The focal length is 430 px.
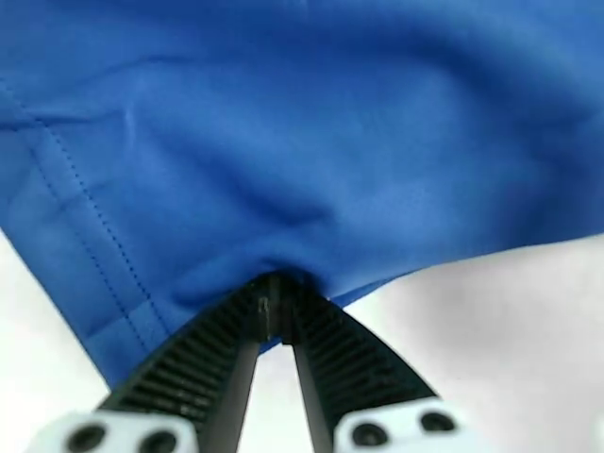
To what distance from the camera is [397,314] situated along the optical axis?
0.134 m

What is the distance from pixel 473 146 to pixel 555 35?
0.032 meters

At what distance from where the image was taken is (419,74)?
0.369 ft

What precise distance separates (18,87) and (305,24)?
0.080 metres

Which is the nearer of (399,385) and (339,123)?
(399,385)

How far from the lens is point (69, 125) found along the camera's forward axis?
0.397ft

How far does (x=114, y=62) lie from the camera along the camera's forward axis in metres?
0.115

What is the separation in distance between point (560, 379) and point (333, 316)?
8.7 centimetres

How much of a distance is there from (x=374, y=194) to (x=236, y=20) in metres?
0.059

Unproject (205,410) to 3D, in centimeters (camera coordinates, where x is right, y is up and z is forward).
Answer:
(-1.8, -3.4, 8.0)

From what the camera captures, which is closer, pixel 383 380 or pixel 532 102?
pixel 383 380

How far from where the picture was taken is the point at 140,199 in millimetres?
126

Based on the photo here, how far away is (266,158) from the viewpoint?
11.9 centimetres

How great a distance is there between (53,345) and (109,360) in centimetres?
1.9

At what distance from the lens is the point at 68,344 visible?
0.460 feet

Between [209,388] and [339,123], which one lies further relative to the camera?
[339,123]

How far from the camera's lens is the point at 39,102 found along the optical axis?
0.388 ft

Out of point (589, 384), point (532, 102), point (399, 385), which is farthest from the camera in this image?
point (589, 384)

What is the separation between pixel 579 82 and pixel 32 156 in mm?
148

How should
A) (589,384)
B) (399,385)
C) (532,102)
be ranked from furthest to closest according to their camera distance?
(589,384) > (532,102) > (399,385)

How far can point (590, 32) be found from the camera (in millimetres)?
106

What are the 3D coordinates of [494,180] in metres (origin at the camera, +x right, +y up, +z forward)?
(0.054, 0.013, 0.120)

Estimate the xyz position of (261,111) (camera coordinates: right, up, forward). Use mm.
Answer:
(-11, 32, 118)
